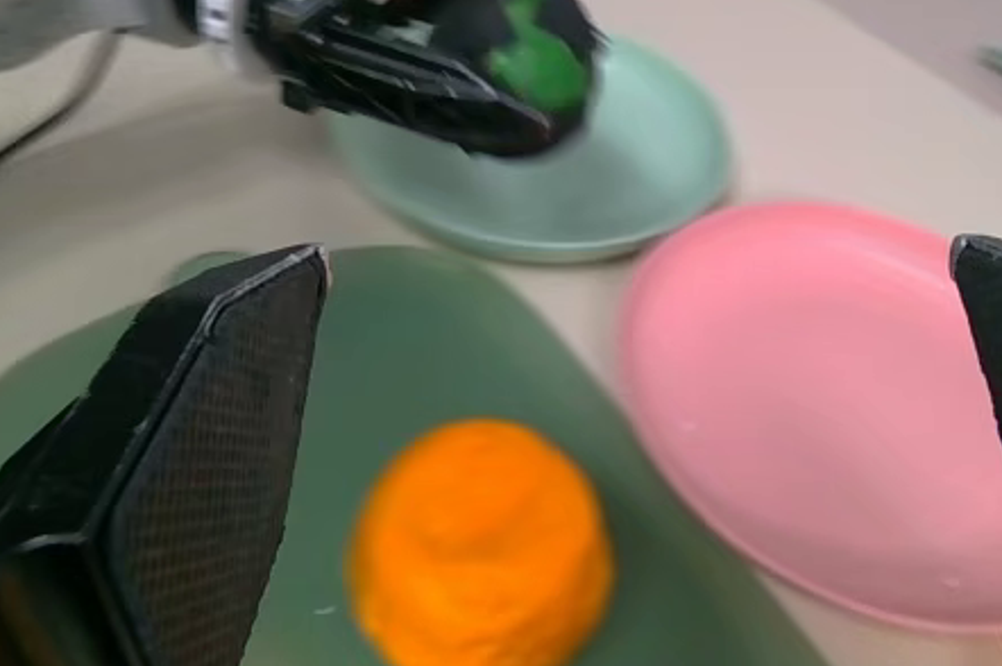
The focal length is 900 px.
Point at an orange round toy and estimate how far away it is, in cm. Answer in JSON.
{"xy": [481, 571], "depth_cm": 21.6}
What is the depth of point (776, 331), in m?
0.360
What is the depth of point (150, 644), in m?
0.061
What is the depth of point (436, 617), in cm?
21.3
